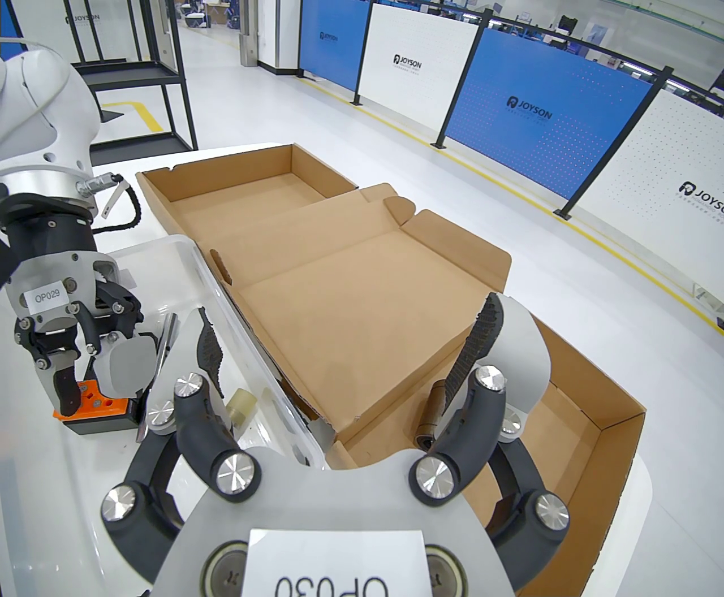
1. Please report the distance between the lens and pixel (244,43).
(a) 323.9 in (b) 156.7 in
b
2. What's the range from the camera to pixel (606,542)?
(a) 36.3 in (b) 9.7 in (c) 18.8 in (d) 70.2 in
b
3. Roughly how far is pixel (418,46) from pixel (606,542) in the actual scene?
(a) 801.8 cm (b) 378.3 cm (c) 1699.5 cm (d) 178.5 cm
b
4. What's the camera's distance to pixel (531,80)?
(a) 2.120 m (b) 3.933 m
a
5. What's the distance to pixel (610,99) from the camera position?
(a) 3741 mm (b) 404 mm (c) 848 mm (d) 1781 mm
d
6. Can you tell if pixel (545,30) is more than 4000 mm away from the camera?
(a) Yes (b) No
b
